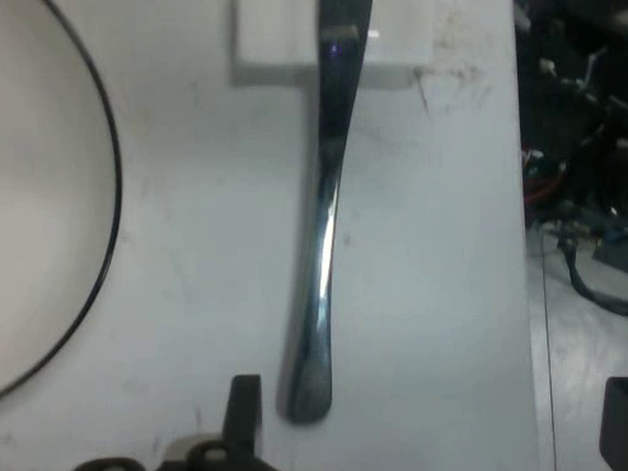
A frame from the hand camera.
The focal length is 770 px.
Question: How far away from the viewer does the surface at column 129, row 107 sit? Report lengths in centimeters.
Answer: It's about 29.2 cm away.

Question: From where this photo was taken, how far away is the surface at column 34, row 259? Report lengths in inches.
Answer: Roughly 11.6 in from the viewpoint.

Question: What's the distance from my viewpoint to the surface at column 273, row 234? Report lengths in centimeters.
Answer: Its depth is about 30.2 cm.

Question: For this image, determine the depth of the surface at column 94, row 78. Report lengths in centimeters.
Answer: I'd say 28.3 cm.

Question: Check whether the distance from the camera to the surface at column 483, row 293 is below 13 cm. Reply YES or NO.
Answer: NO

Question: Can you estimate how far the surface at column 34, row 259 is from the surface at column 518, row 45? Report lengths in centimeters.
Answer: Roughly 44.0 cm.

